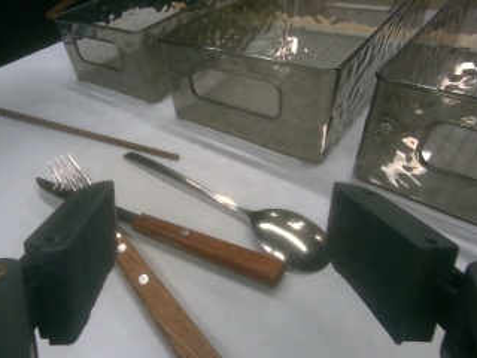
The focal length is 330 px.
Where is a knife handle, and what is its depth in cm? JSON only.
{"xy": [252, 264], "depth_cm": 17.8}
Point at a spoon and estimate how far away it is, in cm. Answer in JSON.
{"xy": [291, 237], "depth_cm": 20.1}
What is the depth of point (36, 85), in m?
0.42
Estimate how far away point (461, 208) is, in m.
0.19
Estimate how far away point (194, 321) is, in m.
0.17
